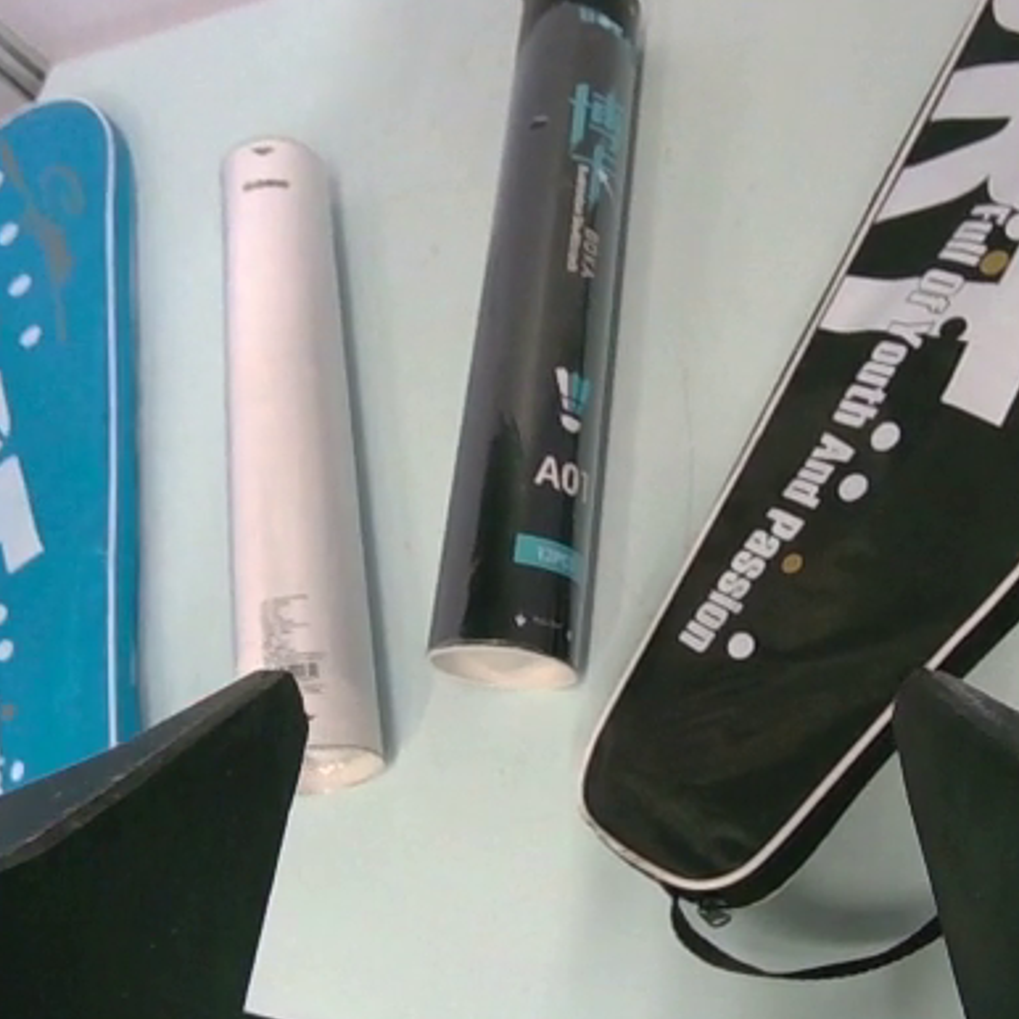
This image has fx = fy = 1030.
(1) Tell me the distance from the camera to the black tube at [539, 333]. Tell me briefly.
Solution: Approximately 19.1 inches.
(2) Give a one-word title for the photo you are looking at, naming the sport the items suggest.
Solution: Badminton
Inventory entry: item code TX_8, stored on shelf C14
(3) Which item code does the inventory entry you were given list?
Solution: TX_8
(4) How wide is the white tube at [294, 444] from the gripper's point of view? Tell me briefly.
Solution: Around 2.6 inches across.
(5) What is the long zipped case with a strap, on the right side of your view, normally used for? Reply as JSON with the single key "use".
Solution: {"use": "carrying and storing gear"}
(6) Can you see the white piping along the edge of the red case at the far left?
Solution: The case at the far left does have white piping, but it is blue, not red.
